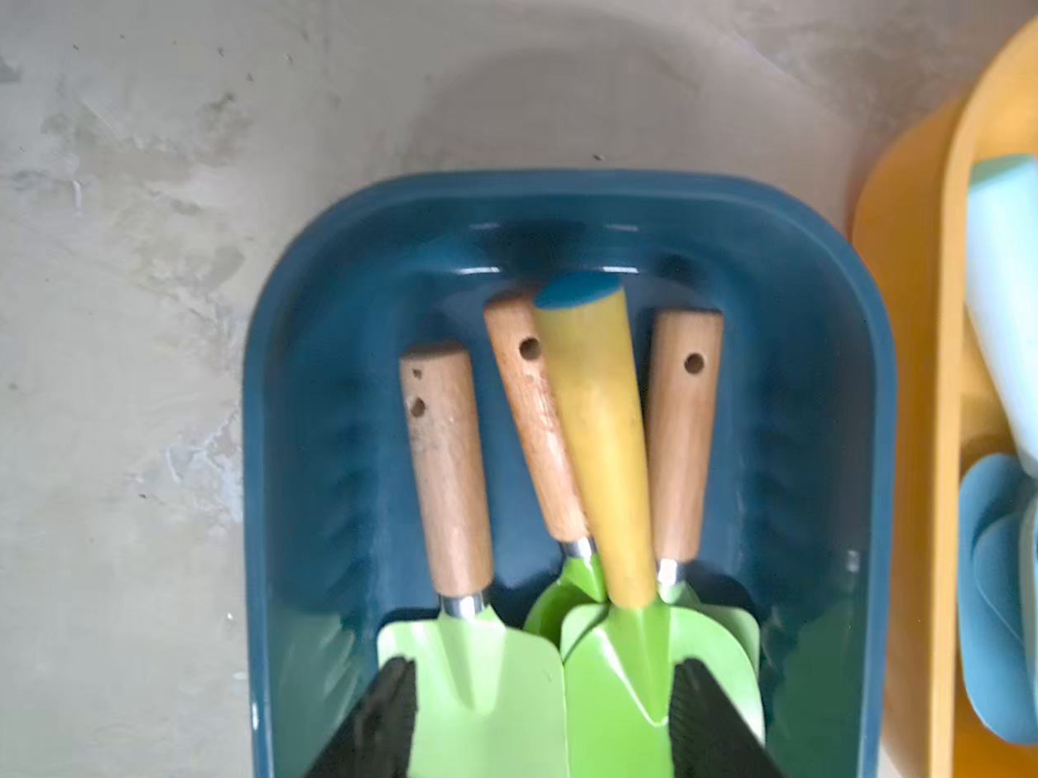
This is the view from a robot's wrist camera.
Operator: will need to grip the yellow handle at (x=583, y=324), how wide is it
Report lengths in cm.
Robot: The span of the yellow handle at (x=583, y=324) from edge to edge is 2.2 centimeters.
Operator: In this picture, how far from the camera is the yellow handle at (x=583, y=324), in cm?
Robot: The estimated depth of the yellow handle at (x=583, y=324) from the camera is 14.4 centimeters.
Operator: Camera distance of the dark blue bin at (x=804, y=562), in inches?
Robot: The distance between the lens and the dark blue bin at (x=804, y=562) is 6.8 inches.
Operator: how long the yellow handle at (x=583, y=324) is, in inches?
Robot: Lengthwise, the yellow handle at (x=583, y=324) comes in at around 4.0 inches.
